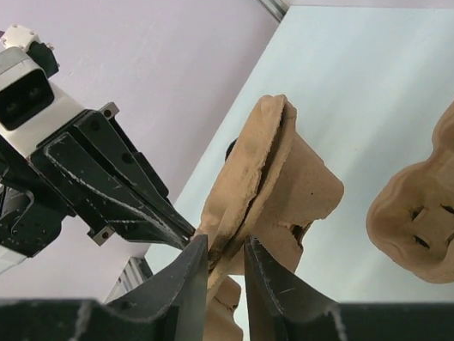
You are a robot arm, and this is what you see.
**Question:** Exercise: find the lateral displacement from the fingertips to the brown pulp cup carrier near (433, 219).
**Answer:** right: 224 millimeters

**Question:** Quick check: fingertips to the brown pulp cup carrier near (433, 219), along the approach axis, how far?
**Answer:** 132 millimeters

